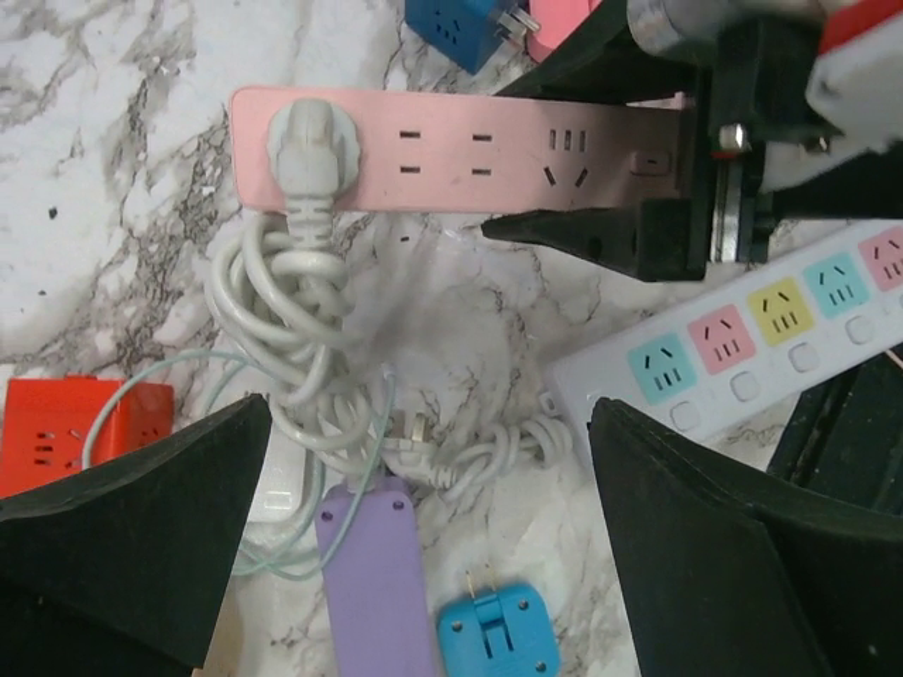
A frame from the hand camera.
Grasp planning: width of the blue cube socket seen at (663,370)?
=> ~3.4 cm
